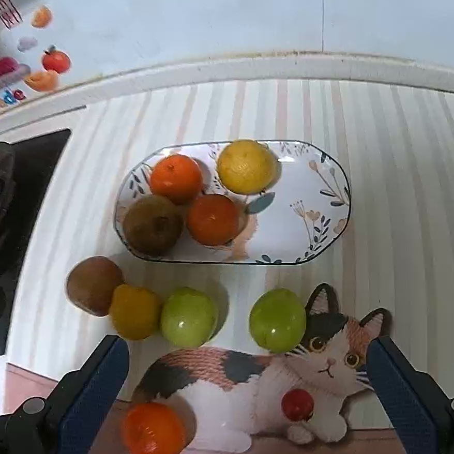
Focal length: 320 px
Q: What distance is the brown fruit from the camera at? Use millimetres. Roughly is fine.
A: roughly 306 mm
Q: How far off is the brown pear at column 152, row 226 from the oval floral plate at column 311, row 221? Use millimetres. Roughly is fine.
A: roughly 168 mm
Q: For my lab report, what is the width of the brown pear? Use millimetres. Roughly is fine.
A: roughly 62 mm
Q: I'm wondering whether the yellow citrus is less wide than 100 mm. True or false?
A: true
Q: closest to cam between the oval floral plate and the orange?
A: the orange
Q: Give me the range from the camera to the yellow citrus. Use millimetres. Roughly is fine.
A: roughly 322 mm
